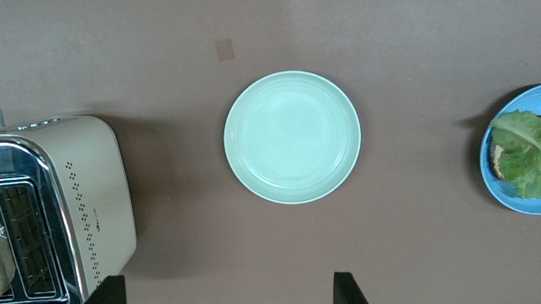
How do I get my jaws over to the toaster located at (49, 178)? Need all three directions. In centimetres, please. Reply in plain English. I can touch the toaster with my fingertips by moving 21.1 cm to the left, 1.1 cm up and 21.3 cm forward.
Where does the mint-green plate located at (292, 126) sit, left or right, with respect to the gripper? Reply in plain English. The mint-green plate is positioned to the gripper's right.
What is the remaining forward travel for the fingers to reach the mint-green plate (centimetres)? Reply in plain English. The approach depth from the fingertips to the mint-green plate is about 36.7 cm.
